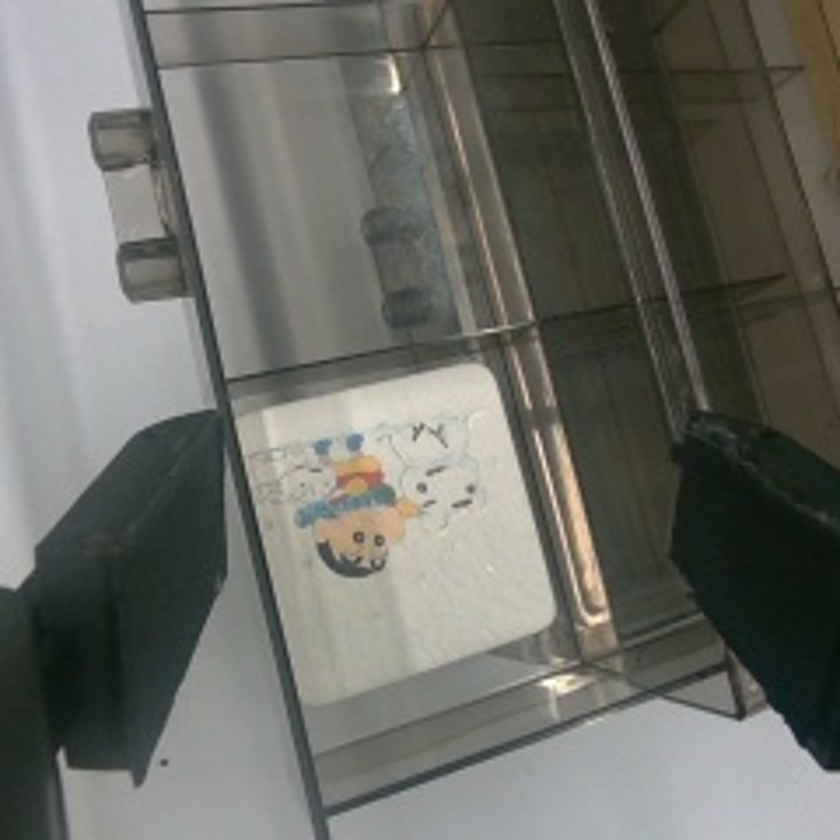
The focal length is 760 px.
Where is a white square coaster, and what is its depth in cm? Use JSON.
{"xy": [383, 467], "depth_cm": 15.1}
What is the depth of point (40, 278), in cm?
20.9
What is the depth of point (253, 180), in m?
0.233
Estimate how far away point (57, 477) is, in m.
0.201
